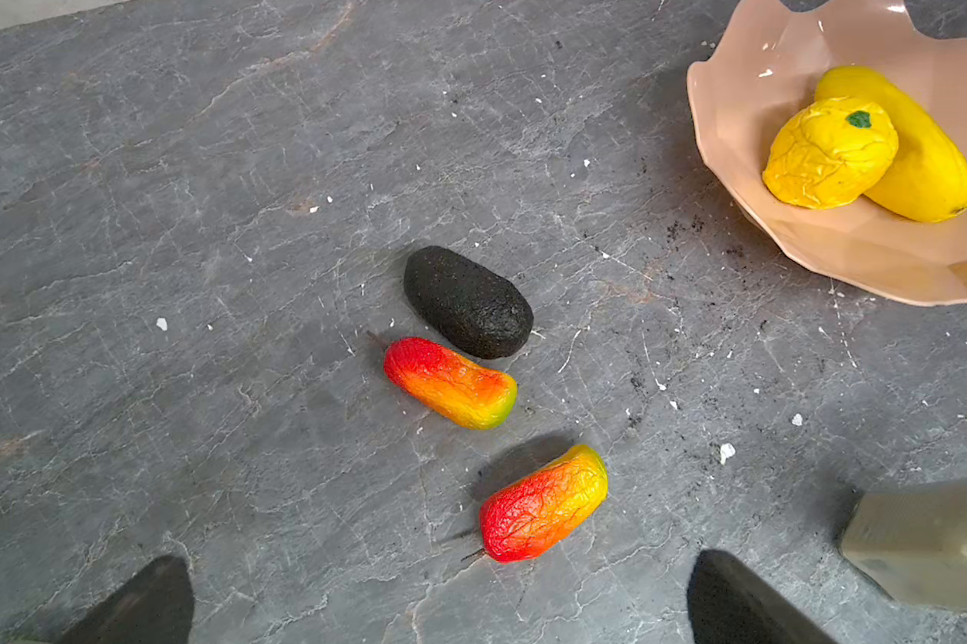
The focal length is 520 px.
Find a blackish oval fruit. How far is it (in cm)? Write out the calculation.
Pixel: (470, 302)
Edge pixels: (405, 271), (527, 338)
Size in the image = √((527 − 405)² + (338 − 271)²) = 139 px
True size ≈ 8.8 cm
Depth = focal length × true size ÷ size in the image = 520 × 8.8 ÷ 139 = 32.9 cm
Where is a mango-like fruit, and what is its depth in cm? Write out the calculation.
Pixel: (834, 148)
Edge pixels: (798, 112), (860, 193)
Size in the image = √((860 − 798)² + (193 − 112)²) = 102 px
True size ≈ 6.7 cm
Depth = focal length × true size ÷ size in the image = 520 × 6.7 ÷ 102 = 34.2 cm
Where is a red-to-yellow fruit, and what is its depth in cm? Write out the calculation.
Pixel: (531, 513)
Edge pixels: (484, 545), (606, 471)
Size in the image = √((606 − 484)² + (545 − 471)²) = 143 px
True size ≈ 7.9 cm
Depth = focal length × true size ÷ size in the image = 520 × 7.9 ÷ 143 = 28.7 cm
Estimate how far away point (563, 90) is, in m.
0.44
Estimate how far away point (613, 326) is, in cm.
35.1
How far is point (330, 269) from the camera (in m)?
0.37
